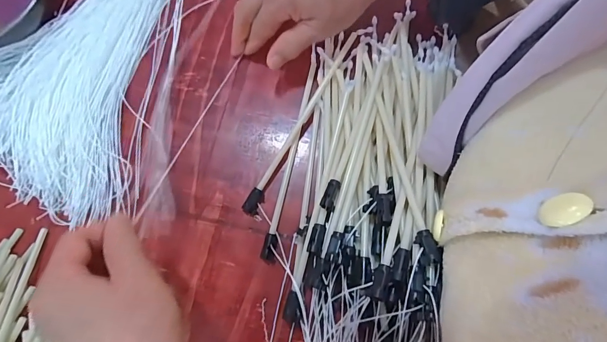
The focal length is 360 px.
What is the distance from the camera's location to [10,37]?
365 mm

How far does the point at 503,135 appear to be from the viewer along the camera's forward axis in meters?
0.210

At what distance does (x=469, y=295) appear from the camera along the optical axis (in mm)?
190

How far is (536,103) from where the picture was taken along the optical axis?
0.195m

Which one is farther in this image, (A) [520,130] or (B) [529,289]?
(A) [520,130]

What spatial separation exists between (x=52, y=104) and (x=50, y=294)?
22.7 cm

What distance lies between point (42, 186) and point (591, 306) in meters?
0.406

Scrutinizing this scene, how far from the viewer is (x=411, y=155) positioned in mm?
285

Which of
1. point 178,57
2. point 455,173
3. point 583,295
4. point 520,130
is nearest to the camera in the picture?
point 583,295

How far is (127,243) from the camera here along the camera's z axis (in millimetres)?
239

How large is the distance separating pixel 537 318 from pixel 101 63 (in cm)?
41.3

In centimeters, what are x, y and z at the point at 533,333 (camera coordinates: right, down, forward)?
(9.8, 7.0, 15.2)

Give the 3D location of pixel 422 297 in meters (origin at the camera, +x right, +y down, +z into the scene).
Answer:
(0.079, 0.084, 0.237)

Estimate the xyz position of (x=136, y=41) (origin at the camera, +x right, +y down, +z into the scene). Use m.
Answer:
(-0.176, -0.137, 0.375)

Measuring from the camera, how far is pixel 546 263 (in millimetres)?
164

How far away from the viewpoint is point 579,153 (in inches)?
6.91

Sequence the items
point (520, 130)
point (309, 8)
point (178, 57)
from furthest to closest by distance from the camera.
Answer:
point (178, 57)
point (309, 8)
point (520, 130)

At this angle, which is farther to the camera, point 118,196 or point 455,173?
point 118,196

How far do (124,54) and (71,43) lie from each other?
0.166 ft

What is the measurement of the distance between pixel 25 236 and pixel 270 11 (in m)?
0.309

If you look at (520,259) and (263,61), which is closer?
(520,259)

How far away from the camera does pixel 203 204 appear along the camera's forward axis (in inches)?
13.39

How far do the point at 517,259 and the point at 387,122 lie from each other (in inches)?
6.20
